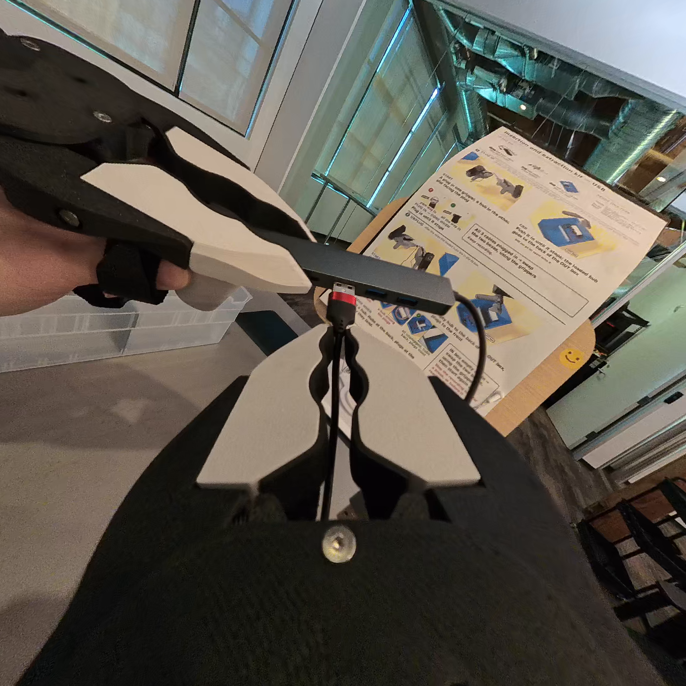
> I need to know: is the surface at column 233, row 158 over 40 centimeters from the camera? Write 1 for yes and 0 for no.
0
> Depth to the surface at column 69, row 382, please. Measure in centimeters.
29.9 centimeters
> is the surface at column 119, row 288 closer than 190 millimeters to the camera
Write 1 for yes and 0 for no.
1
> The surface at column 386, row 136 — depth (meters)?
4.492 meters
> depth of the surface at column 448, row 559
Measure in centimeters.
4.8 centimeters
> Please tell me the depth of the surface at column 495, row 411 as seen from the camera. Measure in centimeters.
37.0 centimeters
